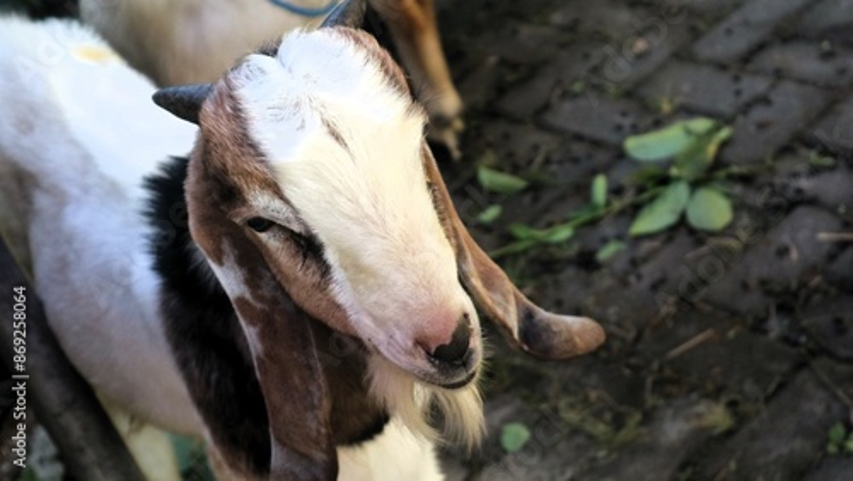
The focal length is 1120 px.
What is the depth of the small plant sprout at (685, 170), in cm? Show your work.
Opposite edges: (695, 116), (695, 228)
Real span ≈ 29.3 cm
Span in the image = 228 − 116 = 112 px
Distance from the camera = focal length × real span ÷ span in the image = 1120 × 29.3 ÷ 112 = 293.0 cm
